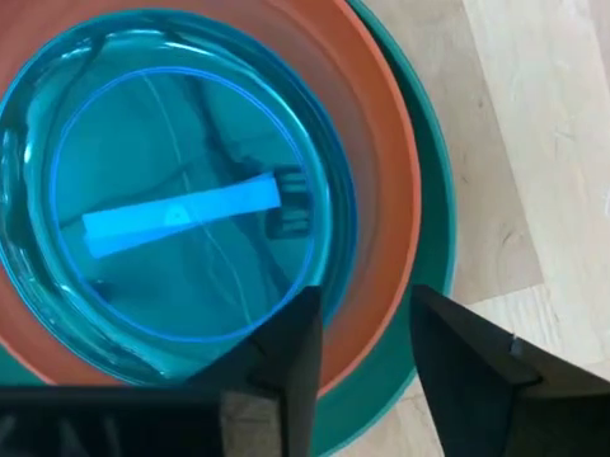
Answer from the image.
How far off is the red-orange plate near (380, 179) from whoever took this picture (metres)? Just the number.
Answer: 0.151
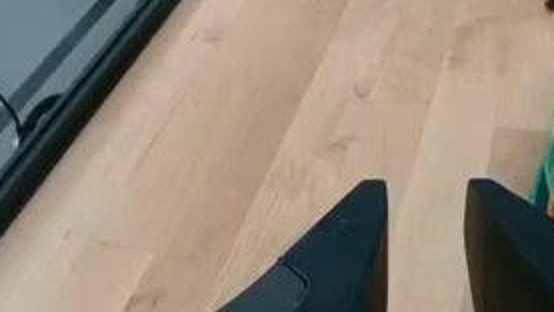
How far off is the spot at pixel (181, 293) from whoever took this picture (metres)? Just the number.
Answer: 0.401
